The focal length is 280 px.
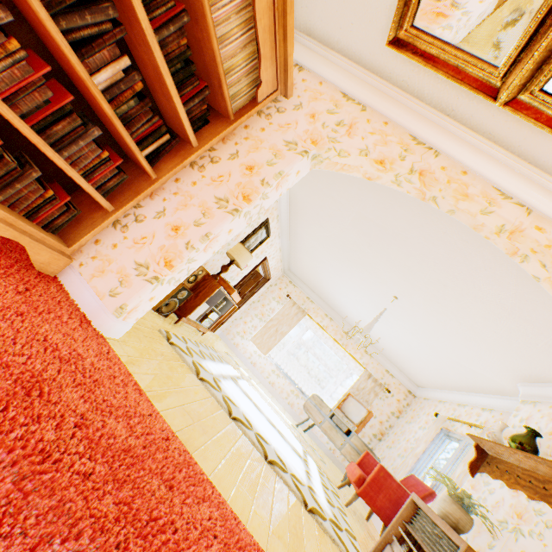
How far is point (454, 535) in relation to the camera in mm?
2664

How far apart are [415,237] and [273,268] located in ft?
16.9

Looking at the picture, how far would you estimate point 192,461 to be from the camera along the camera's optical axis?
64.9 inches

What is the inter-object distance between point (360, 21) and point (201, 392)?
12.2ft

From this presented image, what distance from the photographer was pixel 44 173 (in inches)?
76.6

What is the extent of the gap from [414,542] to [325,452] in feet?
15.8

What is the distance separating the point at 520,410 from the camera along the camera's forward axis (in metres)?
3.94

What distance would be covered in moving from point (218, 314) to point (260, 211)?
3921 millimetres

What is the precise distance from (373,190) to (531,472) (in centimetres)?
374

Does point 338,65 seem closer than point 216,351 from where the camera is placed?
Yes

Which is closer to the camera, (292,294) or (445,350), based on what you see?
(445,350)

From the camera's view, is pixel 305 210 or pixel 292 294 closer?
pixel 305 210

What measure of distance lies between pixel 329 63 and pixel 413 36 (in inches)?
33.2

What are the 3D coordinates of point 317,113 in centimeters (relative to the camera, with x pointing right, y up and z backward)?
(39, 151, -257)

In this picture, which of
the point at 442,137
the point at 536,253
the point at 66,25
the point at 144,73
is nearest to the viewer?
the point at 66,25

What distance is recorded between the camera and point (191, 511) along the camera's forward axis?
1299 mm

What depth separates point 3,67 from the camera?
126cm

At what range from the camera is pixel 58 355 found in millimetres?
1401

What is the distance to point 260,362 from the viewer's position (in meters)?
8.58

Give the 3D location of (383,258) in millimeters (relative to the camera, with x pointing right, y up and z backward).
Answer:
(1793, 295, -4609)

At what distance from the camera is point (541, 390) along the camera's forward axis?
12.5 ft

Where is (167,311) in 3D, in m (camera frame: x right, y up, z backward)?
(-1.68, -0.55, -4.28)

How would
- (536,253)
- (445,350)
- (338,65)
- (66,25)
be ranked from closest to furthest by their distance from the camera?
(66,25) → (536,253) → (338,65) → (445,350)
